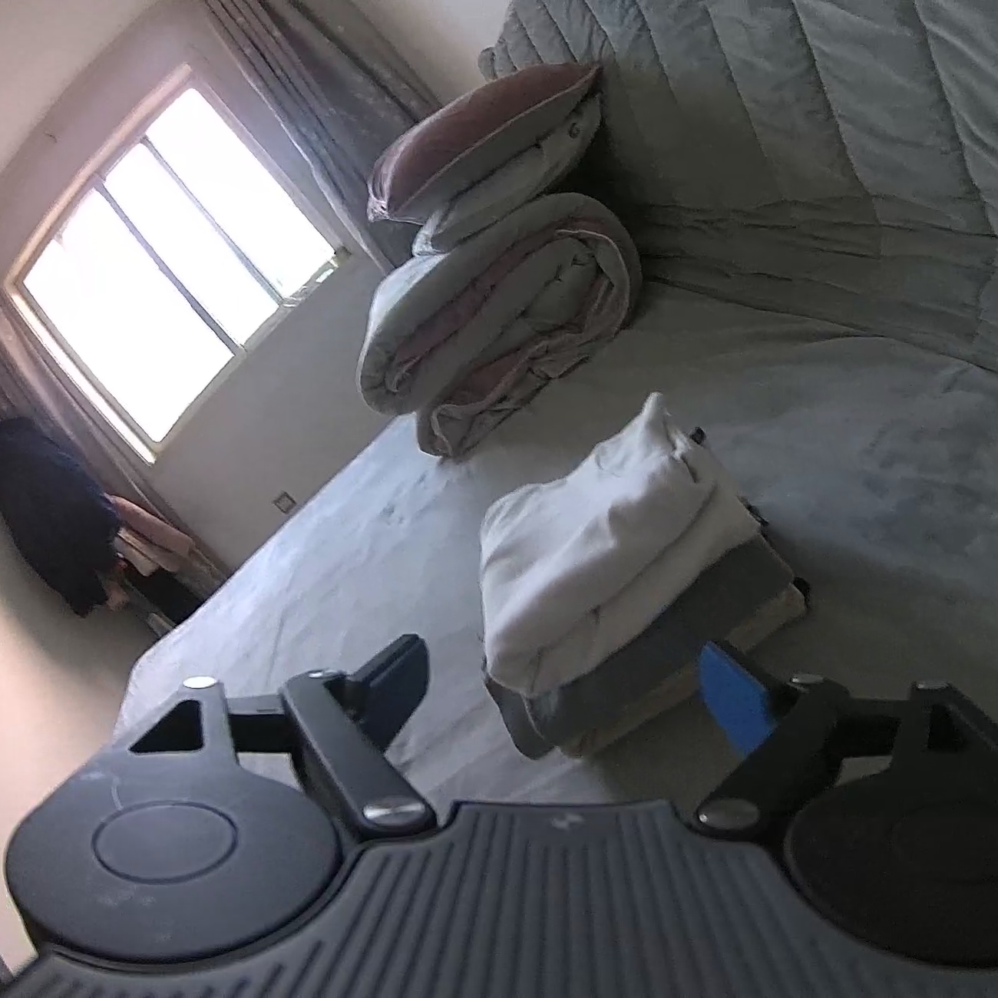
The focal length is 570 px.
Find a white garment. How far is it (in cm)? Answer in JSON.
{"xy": [590, 552], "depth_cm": 27.0}
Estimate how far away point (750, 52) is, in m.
0.416
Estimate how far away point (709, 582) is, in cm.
29.0
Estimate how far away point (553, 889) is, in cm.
4.7
